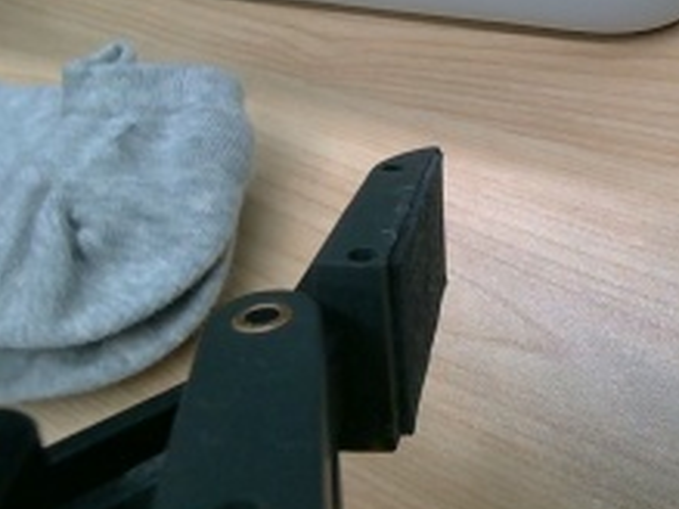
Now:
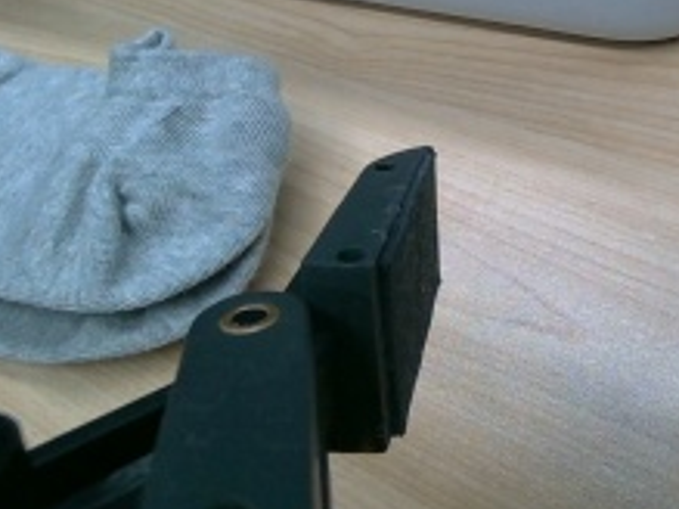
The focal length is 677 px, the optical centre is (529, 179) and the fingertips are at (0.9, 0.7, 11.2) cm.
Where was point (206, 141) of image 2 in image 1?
[162, 159]
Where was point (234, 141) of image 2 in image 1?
[191, 158]
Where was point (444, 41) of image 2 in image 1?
[422, 43]
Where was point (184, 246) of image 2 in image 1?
[140, 272]
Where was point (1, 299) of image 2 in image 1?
out of view
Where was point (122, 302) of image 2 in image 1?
[72, 336]
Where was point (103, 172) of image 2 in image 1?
[54, 196]
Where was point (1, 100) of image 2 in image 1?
out of view
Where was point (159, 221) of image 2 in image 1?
[113, 247]
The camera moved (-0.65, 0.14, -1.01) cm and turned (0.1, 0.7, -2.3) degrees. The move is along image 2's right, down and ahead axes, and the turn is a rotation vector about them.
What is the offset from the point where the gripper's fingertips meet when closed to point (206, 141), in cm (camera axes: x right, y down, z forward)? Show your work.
Same point in image 1: (162, 159)
Lens distortion: small
Without the rotation = (162, 159) rotated by (-0.1, -0.7, 2.3) degrees = (152, 145)
Parallax in x = 152 - 206 = -54 px
Pixels from centre = 152 - 529 = -377 px
Depth = (focal length · move right - pixels from centre · move ahead) / parallax = (677 · (-0.65) - (-377) · (-1.01)) / (-54) = (-440.05 - 380.77) / (-54) = -820.82 / (-54) = 15.2 cm
Right of the camera = (x - centre x) · depth / focal length = (206 - 529) · 15.2 / 677 = -7.3 cm
Down from the camera = (y - centre y) · depth / focal length = (141 - 179) · 15.2 / 677 = -0.9 cm
Offset = (right, down, depth) - fingertips = (-7.3, -0.9, 15.2) - (0.9, 0.7, 11.2) = (-8.2, -1.6, 4.0) cm
Is that point where the fingertips would close? no
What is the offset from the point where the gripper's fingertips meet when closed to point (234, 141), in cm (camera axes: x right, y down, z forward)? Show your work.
Same point in image 1: (191, 158)
Lens distortion: small
Without the rotation = (191, 158) rotated by (-0.1, -0.7, 2.3) degrees = (182, 145)
Parallax in x = 182 - 234 = -52 px
Pixels from centre = 182 - 529 = -347 px
Depth = (focal length · move right - pixels from centre · move ahead) / parallax = (677 · (-0.65) - (-347) · (-1.01)) / (-52) = (-440.05 - 350.47) / (-52) = -790.52 / (-52) = 15.2 cm
Right of the camera = (x - centre x) · depth / focal length = (234 - 529) · 15.2 / 677 = -6.6 cm
Down from the camera = (y - centre y) · depth / focal length = (141 - 179) · 15.2 / 677 = -0.9 cm
Offset = (right, down, depth) - fingertips = (-6.6, -0.9, 15.2) - (0.9, 0.7, 11.2) = (-7.5, -1.6, 4.0) cm
Is that point where the fingertips would close? no
